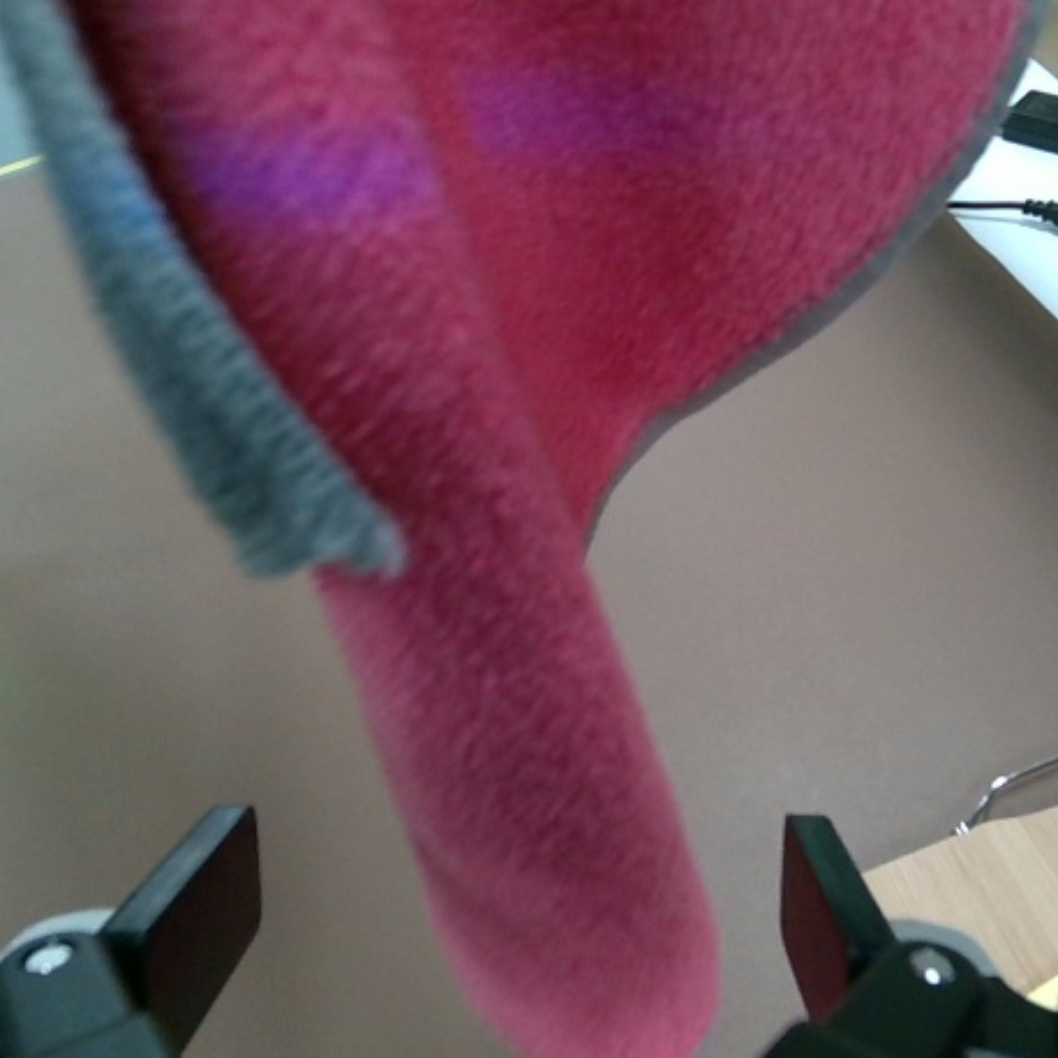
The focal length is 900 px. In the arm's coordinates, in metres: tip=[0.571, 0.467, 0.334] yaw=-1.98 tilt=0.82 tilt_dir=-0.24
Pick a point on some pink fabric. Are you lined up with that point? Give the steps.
Pink fabric: pixel (502, 197)
Where the gripper would land if lowered vertically: (528, 832)
Offset right in the image ≈ 0.018 m, after correcting for the viewing angle (in raw pixels, the point is left of the landing spot)
Offset up in the image ≈ 0.051 m
Image right, in the arm's axes = (cos(yaw), sin(yaw)) = (cos(-1.98), sin(-1.98)) = (-0.398, -0.917)
Image up, in the arm's axes = (-sin(yaw), cos(yaw)) = (0.917, -0.398)
Move = offset right × image right + offset up × image up = 0.018 × (-0.398, -0.917) + 0.051 × (0.917, -0.398) = (0.040, -0.037) m
New position = tip + move = (0.571, 0.467) + (0.040, -0.037) = (0.611, 0.430) m
Length of the move = √(0.040² + (-0.037)²) = 0.054 m
Lined up (within 0.02 m)? 0.054 ≥ 0.02, so no
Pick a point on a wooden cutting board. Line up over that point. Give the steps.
Wooden cutting board: pixel (1040, 885)
Where the gripper would land if lowered vertically: (528, 832)
Offset right in the image ≈ 0.173 m
Offset up in the image ≈ 0.069 m, after correcting for the viewing angle (in raw pixels, the point is below the landing spot)
Image right, in the arm's axes = (cos(yaw), sin(yaw)) = (cos(-1.98), sin(-1.98)) = (-0.398, -0.917)
Image up, in the arm's axes = (-sin(yaw), cos(yaw)) = (0.917, -0.398)
Move = offset right × image right + offset up × image up = 0.173 × (-0.398, -0.917) + 0.069 × (0.917, -0.398) = (-0.006, -0.186) m
New position = tip + move = (0.571, 0.467) + (-0.006, -0.186) = (0.565, 0.281) m
Length of the move = √((-0.006)² + (-0.186)²) = 0.186 m
Already lined up (within 0.02 m)? 0.186 ≥ 0.02, so no
